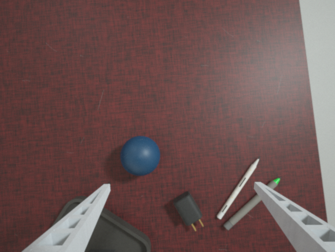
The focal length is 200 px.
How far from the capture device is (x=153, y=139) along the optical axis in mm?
313

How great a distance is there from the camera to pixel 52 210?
0.31 metres

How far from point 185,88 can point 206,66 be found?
50 millimetres

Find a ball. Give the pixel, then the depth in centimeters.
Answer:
[140, 155], 25.6 centimeters

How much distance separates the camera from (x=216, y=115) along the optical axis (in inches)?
12.42

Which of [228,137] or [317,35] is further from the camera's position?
[317,35]

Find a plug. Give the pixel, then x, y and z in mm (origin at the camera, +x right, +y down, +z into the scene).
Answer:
[188, 209], at (30, 119, 283)

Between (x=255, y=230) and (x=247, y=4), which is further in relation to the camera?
(x=247, y=4)

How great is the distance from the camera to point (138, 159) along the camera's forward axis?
255 millimetres

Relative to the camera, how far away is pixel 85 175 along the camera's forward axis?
0.31 meters

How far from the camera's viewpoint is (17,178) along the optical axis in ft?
1.01

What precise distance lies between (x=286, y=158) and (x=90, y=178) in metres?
0.31

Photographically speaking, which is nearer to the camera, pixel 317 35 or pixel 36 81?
pixel 36 81

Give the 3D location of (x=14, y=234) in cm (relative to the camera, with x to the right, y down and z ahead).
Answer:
(-23.5, 16.6, 30.5)

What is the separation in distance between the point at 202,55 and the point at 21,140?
321mm

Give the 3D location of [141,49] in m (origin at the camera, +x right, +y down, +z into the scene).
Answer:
(-0.042, -0.124, 0.321)

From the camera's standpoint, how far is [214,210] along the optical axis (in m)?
0.31

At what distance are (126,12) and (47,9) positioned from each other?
132 mm

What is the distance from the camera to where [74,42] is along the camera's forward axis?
0.32m

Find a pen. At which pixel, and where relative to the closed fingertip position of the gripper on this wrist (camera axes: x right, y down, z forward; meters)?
(237, 189), offset (0.097, 0.054, 0.161)
